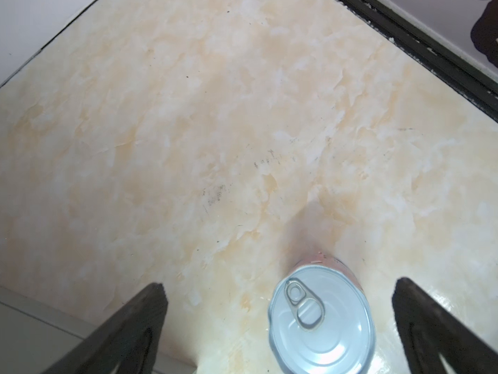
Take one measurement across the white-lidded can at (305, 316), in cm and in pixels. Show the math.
True size: about 7.0 cm
Opposite edges: (269, 318), (370, 314)
Size in pixels = sqrt((370 - 269)^2 + (318 - 314)^2) = 101 px
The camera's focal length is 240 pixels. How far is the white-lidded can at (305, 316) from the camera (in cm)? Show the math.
Depth = focal length * true size / size in pixels = 240 * 7.0 / 101 = 16.6 cm
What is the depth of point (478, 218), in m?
0.210
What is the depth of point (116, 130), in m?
0.327
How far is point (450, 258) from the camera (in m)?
0.207
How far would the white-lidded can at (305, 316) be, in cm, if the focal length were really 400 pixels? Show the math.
Depth = focal length * true size / size in pixels = 400 * 7.0 / 101 = 27.7 cm
